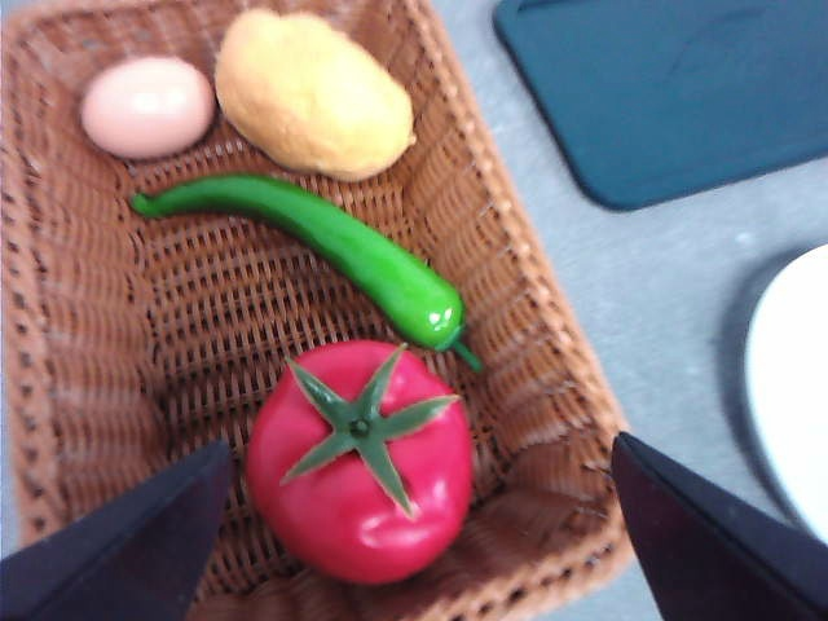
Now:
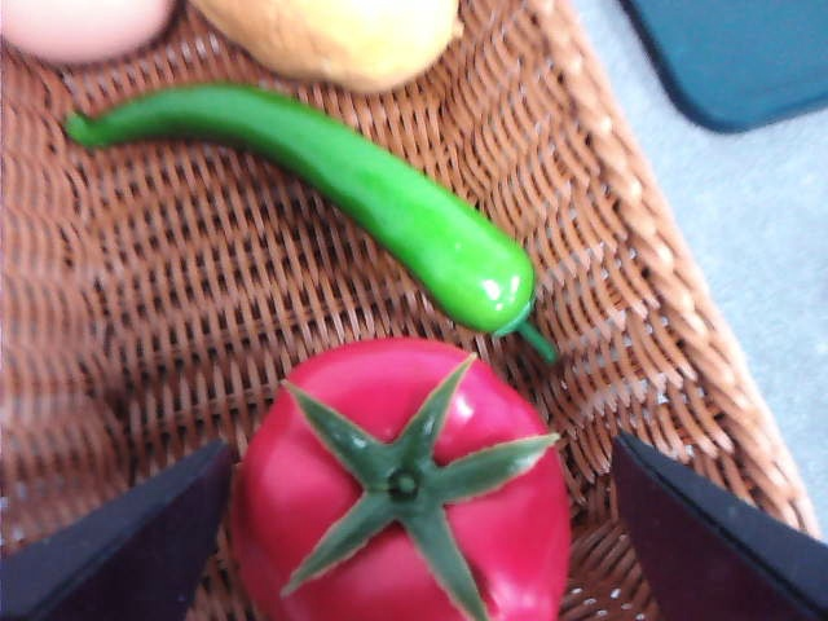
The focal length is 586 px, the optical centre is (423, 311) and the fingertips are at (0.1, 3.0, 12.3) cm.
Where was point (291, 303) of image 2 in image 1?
[290, 329]
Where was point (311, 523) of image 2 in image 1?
[300, 447]
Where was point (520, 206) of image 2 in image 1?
[456, 261]
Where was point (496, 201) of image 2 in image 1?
[441, 258]
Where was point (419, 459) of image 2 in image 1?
[370, 412]
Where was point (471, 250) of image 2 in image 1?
[416, 288]
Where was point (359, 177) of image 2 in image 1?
[339, 239]
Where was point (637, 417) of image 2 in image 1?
[533, 406]
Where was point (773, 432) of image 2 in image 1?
[615, 408]
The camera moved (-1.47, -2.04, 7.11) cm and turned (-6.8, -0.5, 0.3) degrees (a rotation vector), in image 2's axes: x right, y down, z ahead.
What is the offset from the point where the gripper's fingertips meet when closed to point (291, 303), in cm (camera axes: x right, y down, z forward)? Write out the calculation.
Same point in image 1: (290, 329)
Lens distortion: small
Corrected for the turn = (290, 329) rotated by (6.8, 0.5, -0.3) degrees = (295, 260)
Parallax in y = 260 - 303 = -43 px
Pixels from centre = 260 - 311 = -51 px
Depth = (focal length * move down - pixels from centre * move ahead) / parallax = (586 * (-2.04) - (-51) * 7.11) / (-43) = (-1195.44 - (-362.61)) / (-43) = -832.83 / (-43) = 19.4 cm
Right of the camera = (x - centre x) * depth / focal length = (291 - 423) * 19.4 / 586 = -4.4 cm
Down from the camera = (y - centre y) * depth / focal length = (303 - 311) * 19.4 / 586 = -0.3 cm
From the fingertips = (right, down, depth) - fingertips = (-4.4, -0.3, 19.4) - (0.1, 3.0, 12.3) = (-4.5, -3.3, 7.1) cm
Between the fingers? no
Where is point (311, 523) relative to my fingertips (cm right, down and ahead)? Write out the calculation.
Same point in image 1: (300, 447)
Lens distortion: small
Corrected for the turn = (300, 447) rotated by (6.8, 0.5, -0.3) degrees = (308, 376)
Parallax in y = 376 - 523 = -147 px
Pixels from centre = 376 - 311 = 65 px
Depth = (focal length * move down - pixels from centre * move ahead) / parallax = (586 * (-2.04) - 65 * 7.11) / (-147) = (-1195.44 - 462.15) / (-147) = -1657.59 / (-147) = 11.3 cm
Right of the camera = (x - centre x) * depth / focal length = (311 - 423) * 11.3 / 586 = -2.2 cm
Down from the camera = (y - centre y) * depth / focal length = (523 - 311) * 11.3 / 586 = 4.1 cm
From the fingertips = (right, down, depth) - fingertips = (-2.2, 4.1, 11.3) - (0.1, 3.0, 12.3) = (-2.3, 1.1, -1.0) cm
Between the fingers? maybe
